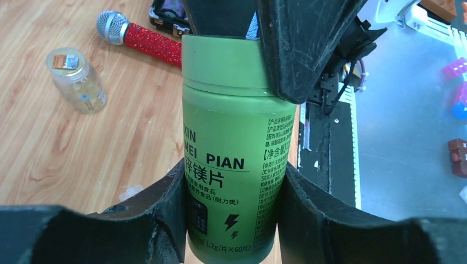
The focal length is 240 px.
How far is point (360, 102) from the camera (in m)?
0.519
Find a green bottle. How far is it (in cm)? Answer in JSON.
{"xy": [237, 118], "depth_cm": 8.3}
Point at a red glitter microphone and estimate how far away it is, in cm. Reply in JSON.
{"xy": [119, 31], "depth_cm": 36.9}
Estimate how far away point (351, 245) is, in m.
0.053
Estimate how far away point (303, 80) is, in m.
0.078
